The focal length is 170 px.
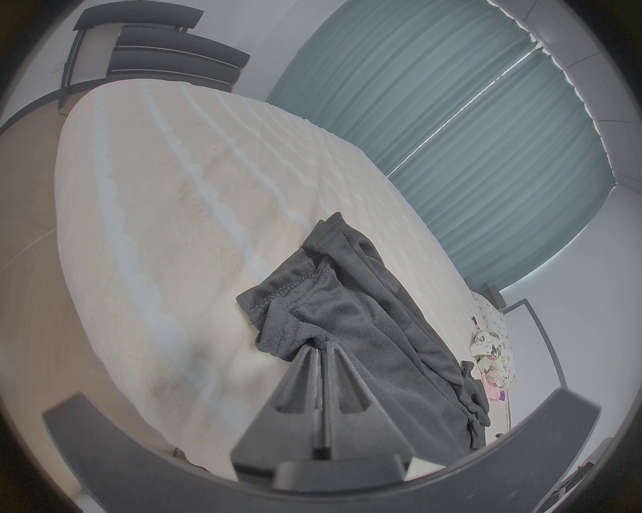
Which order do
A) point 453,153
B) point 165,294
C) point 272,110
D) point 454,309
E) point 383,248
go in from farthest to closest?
point 453,153
point 454,309
point 272,110
point 383,248
point 165,294

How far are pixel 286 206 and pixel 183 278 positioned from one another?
0.130m

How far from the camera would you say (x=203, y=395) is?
0.211 feet

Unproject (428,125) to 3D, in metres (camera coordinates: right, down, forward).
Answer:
(0.941, -1.136, 1.127)

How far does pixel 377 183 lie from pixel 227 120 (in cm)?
59.1

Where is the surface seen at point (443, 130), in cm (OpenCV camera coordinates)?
(105.3, -107.7, 108.1)

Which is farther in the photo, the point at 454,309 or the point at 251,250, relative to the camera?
the point at 454,309

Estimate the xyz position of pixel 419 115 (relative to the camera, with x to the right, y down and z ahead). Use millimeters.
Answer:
(872, -1235, 1121)

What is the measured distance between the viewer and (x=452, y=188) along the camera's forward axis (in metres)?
1.248

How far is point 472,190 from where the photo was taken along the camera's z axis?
1.164 m

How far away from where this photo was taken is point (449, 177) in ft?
4.022

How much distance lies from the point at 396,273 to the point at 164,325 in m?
0.307

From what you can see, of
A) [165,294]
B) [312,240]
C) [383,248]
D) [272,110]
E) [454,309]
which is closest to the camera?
[165,294]

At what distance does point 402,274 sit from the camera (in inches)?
11.95

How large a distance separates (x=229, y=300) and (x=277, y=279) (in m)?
0.035

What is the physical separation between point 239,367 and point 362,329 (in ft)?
0.330

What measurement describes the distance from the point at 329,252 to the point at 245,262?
0.073 meters

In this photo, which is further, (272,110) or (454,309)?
(454,309)

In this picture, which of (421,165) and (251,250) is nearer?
(251,250)

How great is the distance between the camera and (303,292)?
5.18 inches

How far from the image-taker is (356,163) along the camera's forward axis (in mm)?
648

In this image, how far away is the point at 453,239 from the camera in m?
1.421

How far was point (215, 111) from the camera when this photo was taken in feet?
0.698
